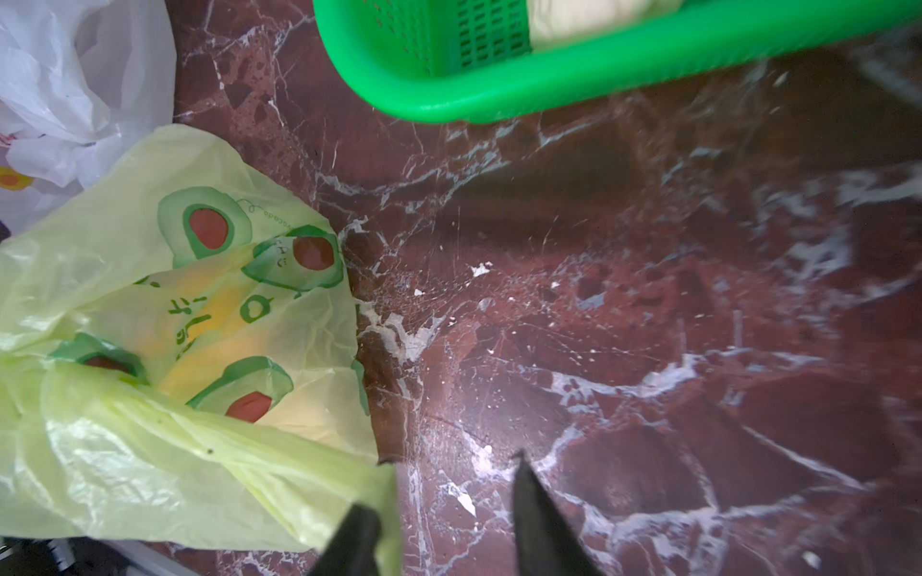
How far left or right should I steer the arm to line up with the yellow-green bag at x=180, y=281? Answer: Left 13.7cm
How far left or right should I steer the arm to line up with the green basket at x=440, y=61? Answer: Left 1.0cm
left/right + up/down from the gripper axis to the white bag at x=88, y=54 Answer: Left 25.4cm, up 12.4cm
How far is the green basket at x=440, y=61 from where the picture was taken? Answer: 22.7cm
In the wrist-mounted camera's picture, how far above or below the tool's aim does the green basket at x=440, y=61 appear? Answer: Up 12.1cm
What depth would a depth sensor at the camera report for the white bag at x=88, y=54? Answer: 22.4cm
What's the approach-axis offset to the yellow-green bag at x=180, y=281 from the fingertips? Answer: 8.4cm
